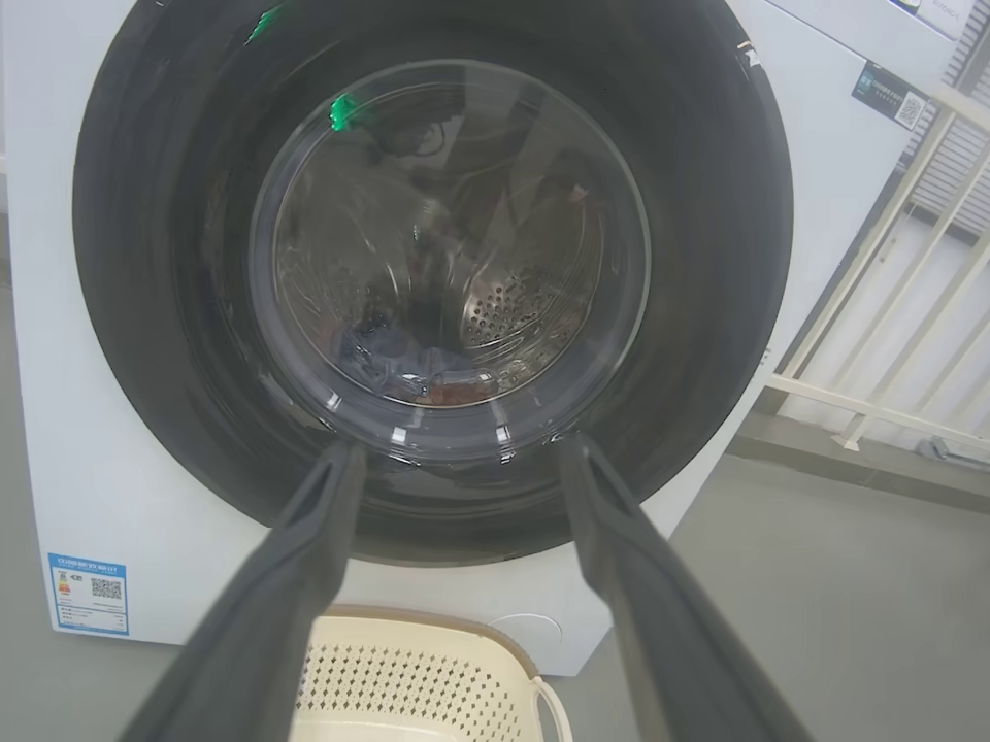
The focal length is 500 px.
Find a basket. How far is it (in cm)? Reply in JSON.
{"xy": [419, 678], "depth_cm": 49.3}
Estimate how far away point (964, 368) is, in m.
1.01
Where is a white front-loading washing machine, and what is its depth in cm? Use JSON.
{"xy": [409, 225], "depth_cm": 36.2}
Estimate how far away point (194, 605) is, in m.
0.46
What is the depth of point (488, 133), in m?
0.33
